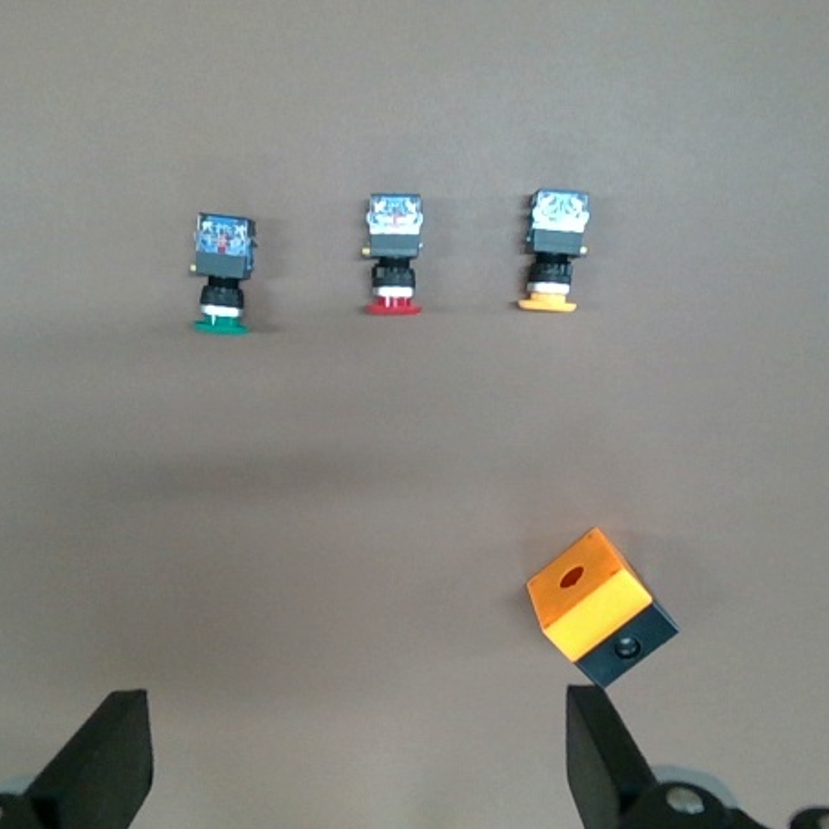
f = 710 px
### After a left-right mirror of this image, would the green-capped button at <220, 277> sit in the left or right half?
Right

### Which image direction, right or left, takes a centred tool toward the orange box at <597, 608>?
Right

